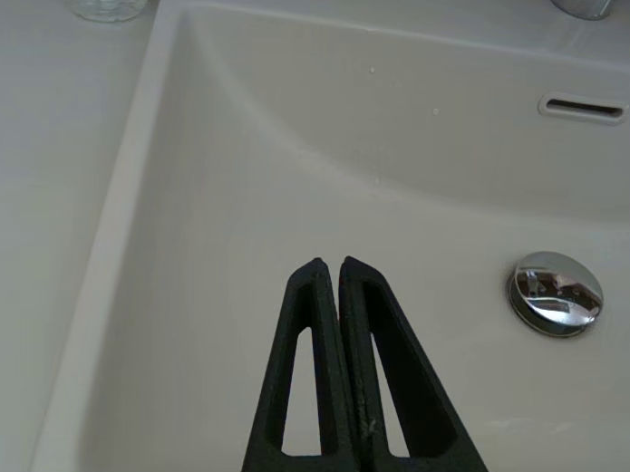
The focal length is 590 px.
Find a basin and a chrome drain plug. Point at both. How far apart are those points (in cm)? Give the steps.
Basin: pixel (351, 130), depth ≈ 44.8 cm
Chrome drain plug: pixel (553, 286), depth ≈ 44.0 cm
Offset across the image ≈ 19.3 cm
Depth offset = 44.8 - 44.0 = 0.8 cm
Straight-line distance = √(offset across the image² + depth offset²) = √(19.3² + 0.8²) = 19.3 cm
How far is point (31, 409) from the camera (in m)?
0.303
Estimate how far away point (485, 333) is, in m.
0.424
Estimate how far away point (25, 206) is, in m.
0.366
